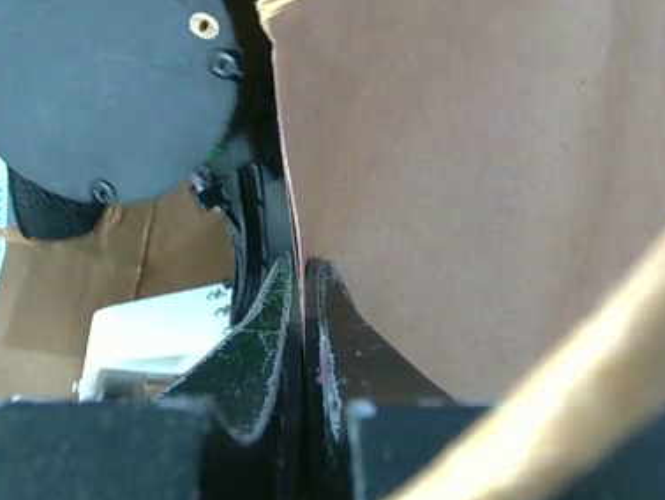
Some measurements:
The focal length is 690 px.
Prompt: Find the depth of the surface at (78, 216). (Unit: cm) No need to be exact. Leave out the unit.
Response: 15

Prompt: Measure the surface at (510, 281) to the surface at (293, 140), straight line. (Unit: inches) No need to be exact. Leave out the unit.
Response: 3

